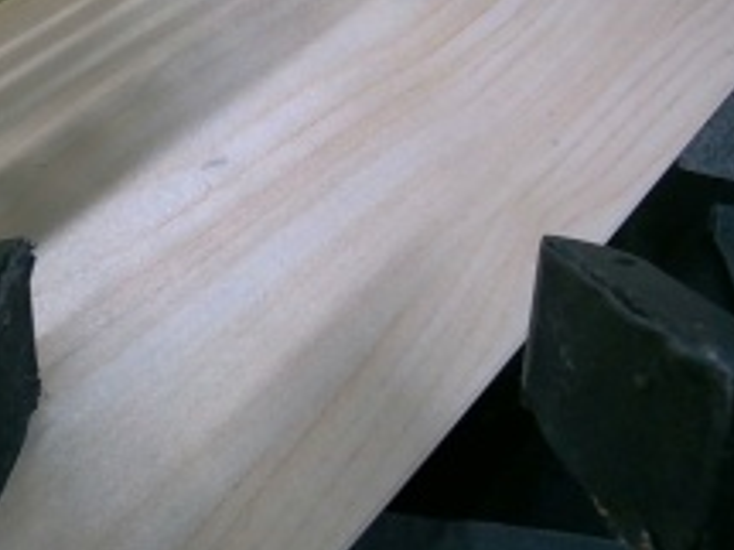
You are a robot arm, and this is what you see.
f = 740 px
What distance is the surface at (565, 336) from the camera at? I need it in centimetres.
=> approx. 9.2 cm
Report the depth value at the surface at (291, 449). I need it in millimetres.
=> approx. 113 mm
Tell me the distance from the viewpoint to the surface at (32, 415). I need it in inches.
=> approx. 4.0 in
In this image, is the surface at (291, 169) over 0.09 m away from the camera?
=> yes
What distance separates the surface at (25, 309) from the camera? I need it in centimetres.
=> approx. 8.2 cm
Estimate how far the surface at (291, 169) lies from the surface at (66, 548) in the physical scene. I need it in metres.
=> approx. 0.072 m
